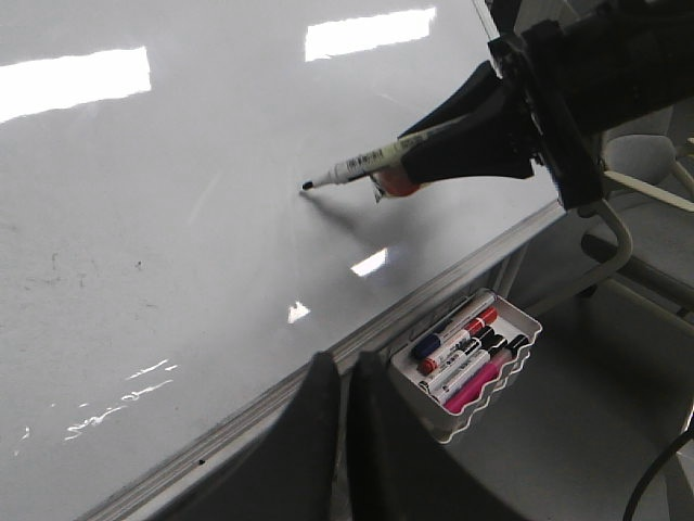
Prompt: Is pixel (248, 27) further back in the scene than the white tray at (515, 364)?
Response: no

